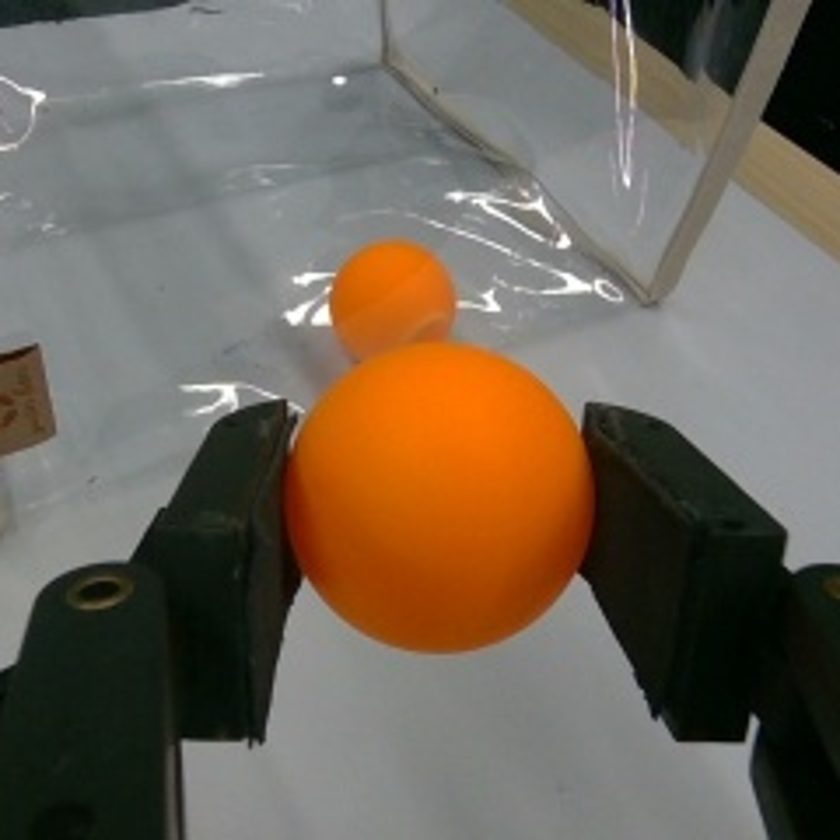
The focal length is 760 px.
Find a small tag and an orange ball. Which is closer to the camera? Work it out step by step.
Small tag: at (5, 386), depth ~ 16.9 cm
Orange ball: at (439, 491), depth ~ 7.2 cm
Compare the depths: 7.2 < 16.9
Closer to the camera: orange ball
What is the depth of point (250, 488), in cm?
7.3
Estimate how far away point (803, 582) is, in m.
0.07
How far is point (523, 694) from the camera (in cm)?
19.2
